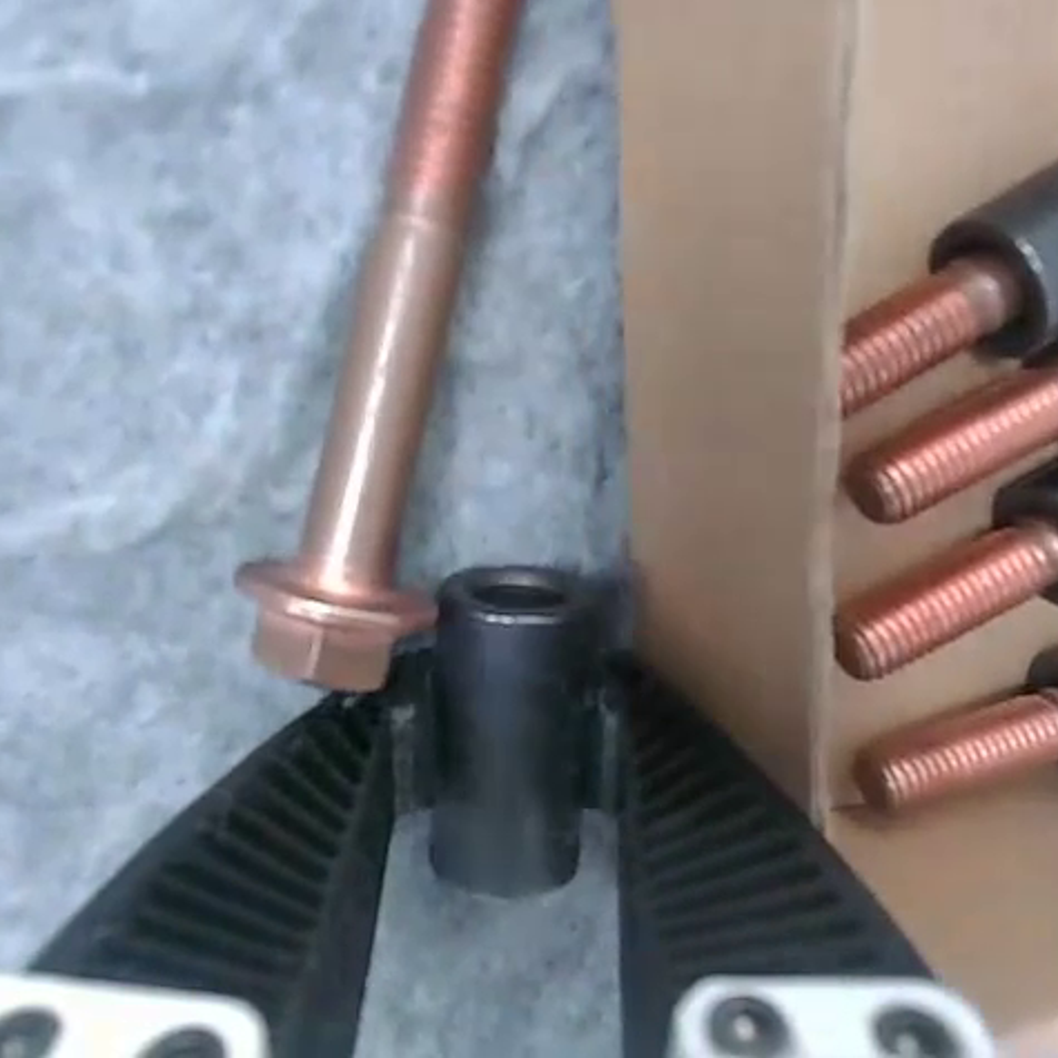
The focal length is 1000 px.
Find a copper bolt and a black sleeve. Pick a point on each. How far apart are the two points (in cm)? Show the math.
Copper bolt: at (388, 368), depth: about 10.6 cm
Black sleeve: at (513, 769), depth: about 11.5 cm
Gap in the image plane: about 4.6 cm
Depth gap = 11.5 - 10.6 = 0.9 cm
Distance = sqrt(gap in the image plane^2 + depth gap^2) = sqrt(4.6^2 + 0.9^2) = 4.7 cm
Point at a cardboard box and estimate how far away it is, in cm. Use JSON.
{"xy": [729, 368], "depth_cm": 10.1}
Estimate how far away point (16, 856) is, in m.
0.114
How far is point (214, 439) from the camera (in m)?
0.112
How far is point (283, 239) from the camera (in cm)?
11.0
